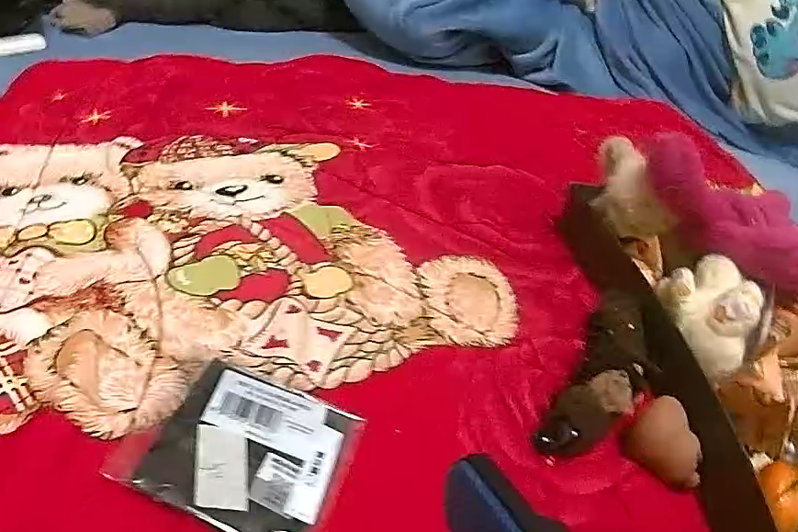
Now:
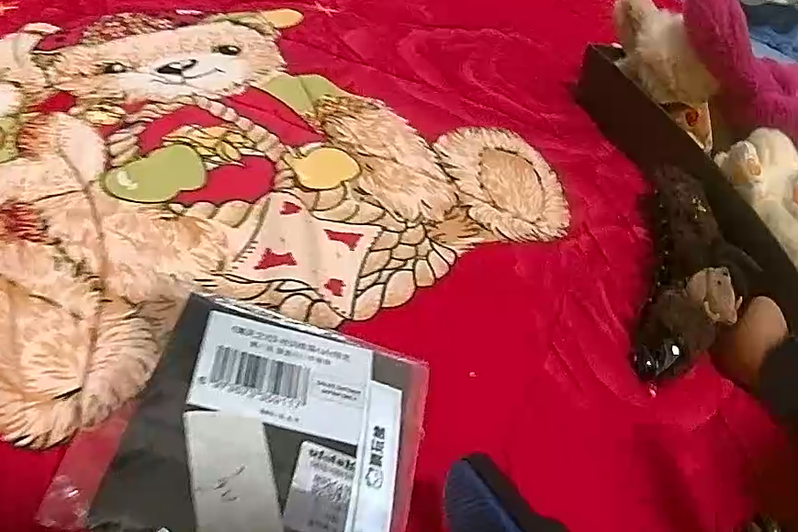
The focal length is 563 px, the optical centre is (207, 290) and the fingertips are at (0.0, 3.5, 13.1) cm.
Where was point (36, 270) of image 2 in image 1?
[114, 331]
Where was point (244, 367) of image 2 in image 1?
[241, 405]
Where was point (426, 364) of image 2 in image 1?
[365, 420]
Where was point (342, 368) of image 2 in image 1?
[305, 415]
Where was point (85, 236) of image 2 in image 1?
[150, 313]
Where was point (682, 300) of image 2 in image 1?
[584, 394]
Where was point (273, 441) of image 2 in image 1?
[251, 449]
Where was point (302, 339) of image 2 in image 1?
[282, 394]
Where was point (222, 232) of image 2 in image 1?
[243, 321]
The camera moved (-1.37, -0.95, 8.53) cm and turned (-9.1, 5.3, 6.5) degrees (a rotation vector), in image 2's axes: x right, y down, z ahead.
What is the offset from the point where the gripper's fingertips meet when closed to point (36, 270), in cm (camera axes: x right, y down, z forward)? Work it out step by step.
Same point in image 1: (114, 331)
Lens distortion: too large to triangulate
Estimated depth ~ 17.4 cm
Right of the camera ~ -5.5 cm
Down from the camera ~ -0.6 cm
From the fingertips = (right, down, depth) - fingertips = (-5.5, -0.6, 17.4) - (0.0, 3.5, 13.1) = (-5.5, -4.1, 4.3) cm
Between the fingers? no
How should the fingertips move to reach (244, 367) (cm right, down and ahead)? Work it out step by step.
Same point in image 1: (241, 405)
Lens distortion: small
With the camera's turn undone = (241, 405) rotated by (9.1, -5.3, -6.5) degrees = (196, 312)
Parallax in y = 312 - 367 = -55 px
Pixels from centre = 312 - 290 = 22 px
Depth = (focal length * move down - pixels from centre * move ahead) / parallax = (563 * (-0.95) - 22 * 8.53) / (-55) = (-534.85 - 187.66) / (-55) = -722.51 / (-55) = 13.1 cm
Right of the camera = (x - centre x) * depth / focal length = (244 - 207) * 13.1 / 563 = 0.9 cm
Down from the camera = (y - centre y) * depth / focal length = (367 - 290) * 13.1 / 563 = 1.8 cm
From the fingertips = (right, down, depth) - fingertips = (0.9, 1.8, 13.1) - (0.0, 3.5, 13.1) = (0.9, -1.7, 0.0) cm
Between the fingers? maybe
